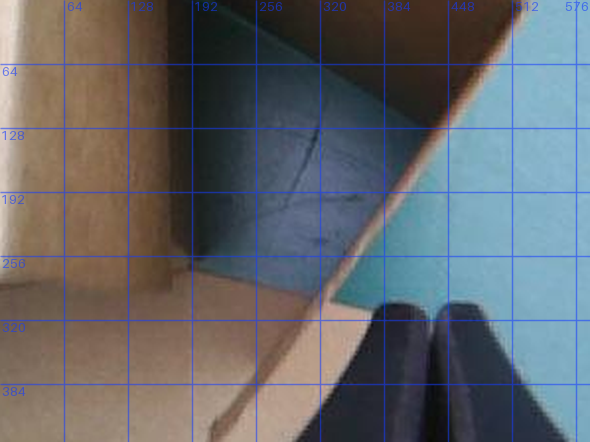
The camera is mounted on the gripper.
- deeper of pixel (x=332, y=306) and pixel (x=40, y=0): pixel (x=332, y=306)
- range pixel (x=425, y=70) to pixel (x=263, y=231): 4 in
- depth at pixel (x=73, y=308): 14 in
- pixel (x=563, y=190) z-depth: 14 in
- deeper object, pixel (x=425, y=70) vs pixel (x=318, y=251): pixel (x=318, y=251)
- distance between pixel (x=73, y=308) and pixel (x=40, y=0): 8 in
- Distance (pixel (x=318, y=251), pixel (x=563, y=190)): 4 in
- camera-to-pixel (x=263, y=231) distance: 14 in
